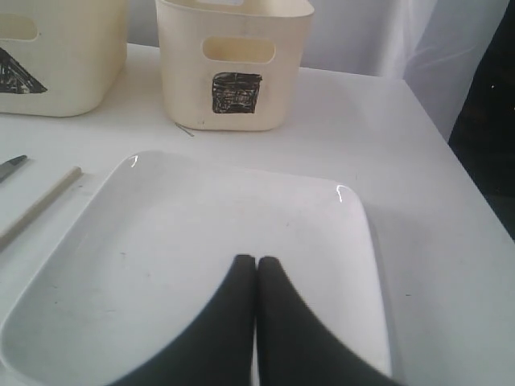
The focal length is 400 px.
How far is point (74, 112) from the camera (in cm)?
48.6
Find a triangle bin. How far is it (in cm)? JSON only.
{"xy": [56, 56], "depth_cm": 42.6}
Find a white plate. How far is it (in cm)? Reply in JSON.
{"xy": [202, 266], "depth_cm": 31.7}
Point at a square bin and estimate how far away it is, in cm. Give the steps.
Position in the image: (234, 65)
Edge pixels: (161, 65), (299, 65)
Size in pixels = 299 - 161 = 138 px
Real size ~ 15.9 cm
Depth = focal length * real size / size in pixels = 400 * 15.9 / 138 = 46.1 cm
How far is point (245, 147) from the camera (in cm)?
48.3
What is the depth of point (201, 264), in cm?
31.9
